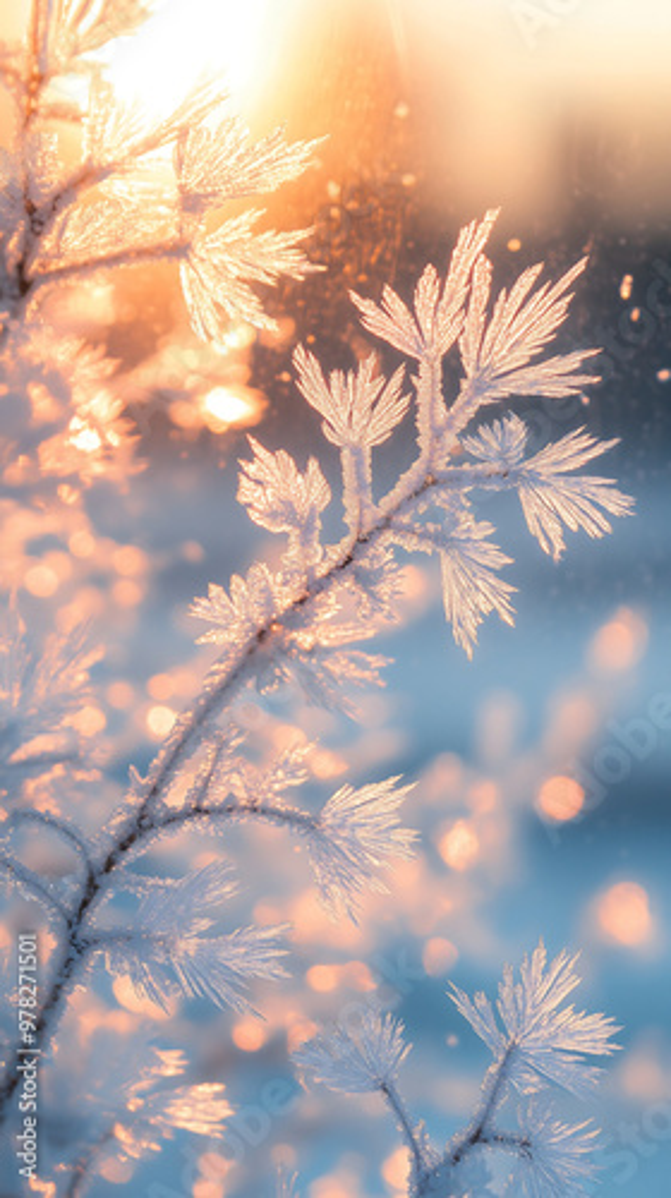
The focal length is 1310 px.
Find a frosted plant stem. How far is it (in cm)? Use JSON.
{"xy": [109, 264], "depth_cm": 17.1}
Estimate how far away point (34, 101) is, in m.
0.164
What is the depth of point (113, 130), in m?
0.165
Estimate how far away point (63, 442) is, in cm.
20.3
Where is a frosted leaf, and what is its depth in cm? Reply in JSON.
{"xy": [188, 947], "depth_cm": 17.6}
